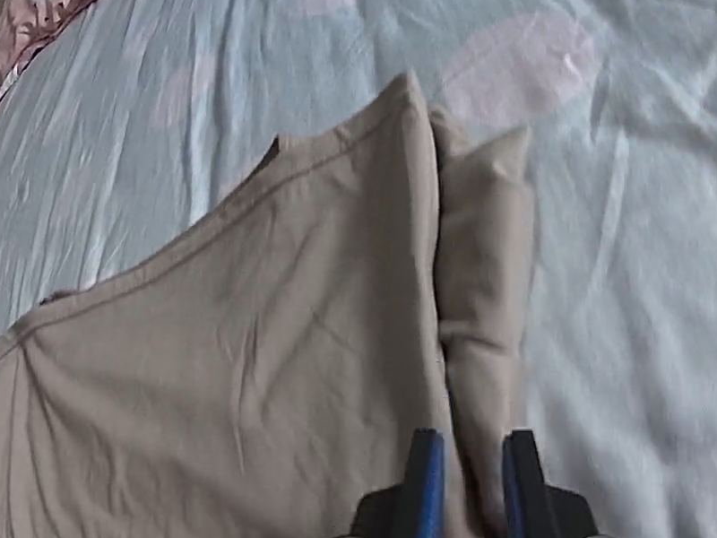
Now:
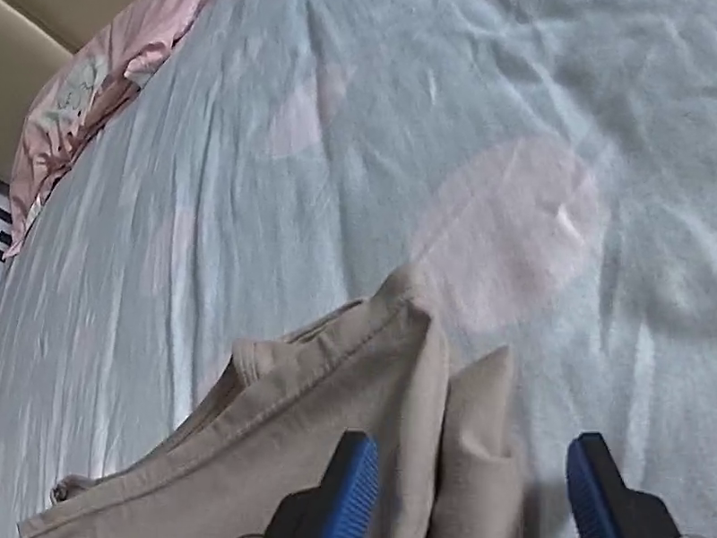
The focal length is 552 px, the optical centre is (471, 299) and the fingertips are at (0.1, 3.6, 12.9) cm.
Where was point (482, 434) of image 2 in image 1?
[507, 166]
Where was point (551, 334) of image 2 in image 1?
[555, 131]
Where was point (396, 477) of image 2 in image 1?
[410, 211]
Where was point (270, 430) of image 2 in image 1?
[270, 200]
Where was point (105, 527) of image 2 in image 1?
[86, 328]
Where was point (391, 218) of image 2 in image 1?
[424, 57]
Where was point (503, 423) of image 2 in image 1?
[523, 165]
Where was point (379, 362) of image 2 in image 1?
[388, 144]
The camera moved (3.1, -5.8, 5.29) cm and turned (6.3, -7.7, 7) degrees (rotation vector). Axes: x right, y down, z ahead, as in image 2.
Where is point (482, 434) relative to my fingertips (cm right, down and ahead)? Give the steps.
Match in image 1: (507, 166)
Lens distortion: small
Corrected for the turn = (507, 166) rotated by (-6.3, 7.7, -7) degrees = (568, 219)
Parallax in y = 219 - 434 = -215 px
Pixels from centre = 219 - 299 = -80 px
Depth = (focal length * move down - pixels from centre * move ahead) / parallax = (552 * (-5.8) - (-80) * 5.29) / (-215) = (-3201.6 - (-423.2)) / (-215) = -2778.4 / (-215) = 12.9 cm
Right of the camera = (x - centre x) * depth / focal length = (482 - 471) * 12.9 / 552 = 0.3 cm
Down from the camera = (y - centre y) * depth / focal length = (434 - 299) * 12.9 / 552 = 3.2 cm
From the fingertips = (right, down, depth) - fingertips = (0.3, 3.2, 12.9) - (0.1, 3.6, 12.9) = (0.2, -0.4, 0.0) cm
Would closing now pinch that exact spot? yes
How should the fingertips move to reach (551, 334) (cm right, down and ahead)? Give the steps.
Match in image 1: (555, 131)
Lens distortion: small
Corrected for the turn = (555, 131) rotated by (-6.3, 7.7, -7) degrees = (612, 178)
Parallax in y = 178 - 334 = -156 px
Pixels from centre = 178 - 299 = -121 px
Depth = (focal length * move down - pixels from centre * move ahead) / parallax = (552 * (-5.8) - (-121) * 5.29) / (-156) = (-3201.6 - (-640.09)) / (-156) = -2561.51 / (-156) = 16.4 cm
Right of the camera = (x - centre x) * depth / focal length = (551 - 471) * 16.4 / 552 = 2.4 cm
Down from the camera = (y - centre y) * depth / focal length = (334 - 299) * 16.4 / 552 = 1.0 cm
From the fingertips = (right, down, depth) - fingertips = (2.4, 1.0, 16.4) - (0.1, 3.6, 12.9) = (2.3, -2.6, 3.5) cm
Would closing now pinch that exact spot? no
